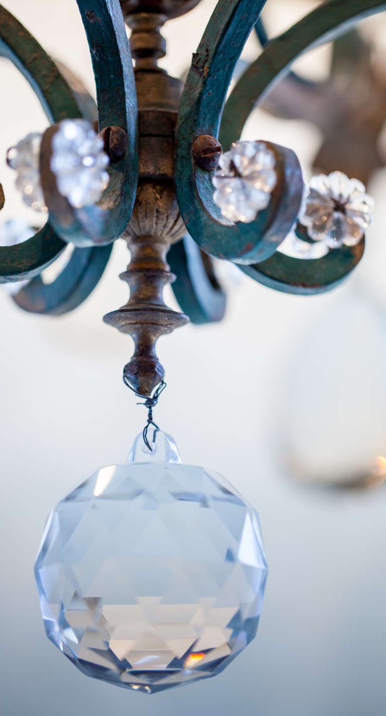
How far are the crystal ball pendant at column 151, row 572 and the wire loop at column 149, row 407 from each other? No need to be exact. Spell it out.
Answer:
six centimetres
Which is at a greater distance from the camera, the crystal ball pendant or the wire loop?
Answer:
the wire loop
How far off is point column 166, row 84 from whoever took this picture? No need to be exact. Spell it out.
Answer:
twenty-eight centimetres
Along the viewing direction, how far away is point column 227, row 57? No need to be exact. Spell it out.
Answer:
twenty-five centimetres
